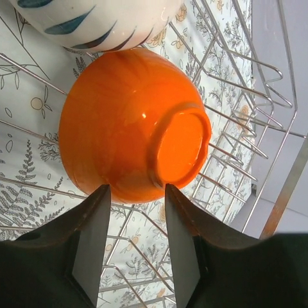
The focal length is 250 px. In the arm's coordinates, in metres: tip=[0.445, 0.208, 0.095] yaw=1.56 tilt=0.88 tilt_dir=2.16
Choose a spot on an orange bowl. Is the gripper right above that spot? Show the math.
Orange bowl: at (127, 142)
Going straight down, the gripper lands at: (136, 189)
Offset right in the picture ≈ -0.004 m
Offset up in the picture ≈ 0.031 m
Picture right, in the arm's axes = (cos(yaw), sin(yaw)) = (cos(1.56), sin(1.56)) = (0.011, 1.000)
Picture up, in the arm's axes = (-sin(yaw), cos(yaw)) = (-1.000, 0.011)
Move = offset right * picture right + offset up * picture up = -0.004 * (0.011, 1.000) + 0.031 * (-1.000, 0.011) = (-0.031, -0.004) m
New position = tip + move = (0.445, 0.208) + (-0.031, -0.004) = (0.414, 0.204) m
Distance to move = sqrt((-0.031)^2 + (-0.004)^2) = 0.031 m
Lined up (within 0.02 m)? 0.031 >= 0.02, so no
